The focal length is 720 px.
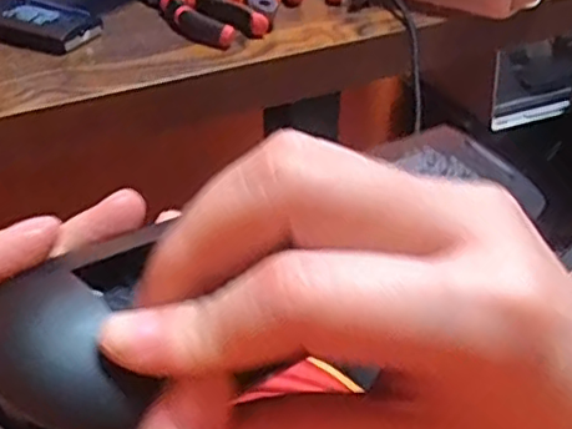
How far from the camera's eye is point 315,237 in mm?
133

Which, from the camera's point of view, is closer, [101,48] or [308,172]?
[308,172]

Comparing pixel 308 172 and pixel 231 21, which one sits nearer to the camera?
pixel 308 172

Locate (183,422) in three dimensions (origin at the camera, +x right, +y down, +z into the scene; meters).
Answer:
(-0.019, 0.038, 0.132)

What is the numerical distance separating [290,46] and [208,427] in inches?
17.22

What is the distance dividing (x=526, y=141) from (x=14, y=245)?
161.4 cm

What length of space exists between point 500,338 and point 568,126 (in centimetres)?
158.1

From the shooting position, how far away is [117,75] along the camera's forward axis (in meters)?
0.50

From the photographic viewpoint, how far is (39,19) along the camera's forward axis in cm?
53.7

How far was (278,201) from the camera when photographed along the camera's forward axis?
0.430 ft

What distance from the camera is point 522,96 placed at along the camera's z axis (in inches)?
51.81

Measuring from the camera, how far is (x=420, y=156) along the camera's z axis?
24.9cm

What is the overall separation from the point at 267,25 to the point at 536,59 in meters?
0.99

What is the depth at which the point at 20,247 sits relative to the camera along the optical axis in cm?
14.7

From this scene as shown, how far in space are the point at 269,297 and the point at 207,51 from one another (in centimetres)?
43.3

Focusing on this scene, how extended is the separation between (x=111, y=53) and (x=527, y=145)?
4.255 ft

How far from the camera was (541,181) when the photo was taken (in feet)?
5.51

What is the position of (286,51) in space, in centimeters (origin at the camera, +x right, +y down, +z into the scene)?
(0.0, -12.0, 53.8)

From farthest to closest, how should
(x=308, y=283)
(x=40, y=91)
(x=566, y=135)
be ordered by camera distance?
(x=566, y=135), (x=40, y=91), (x=308, y=283)

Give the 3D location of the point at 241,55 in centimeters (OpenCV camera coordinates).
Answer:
(-3.3, -11.6, 53.0)

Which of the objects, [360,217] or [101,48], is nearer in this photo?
[360,217]

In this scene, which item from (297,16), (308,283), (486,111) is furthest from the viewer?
(486,111)

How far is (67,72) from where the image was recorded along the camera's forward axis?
49.9 cm
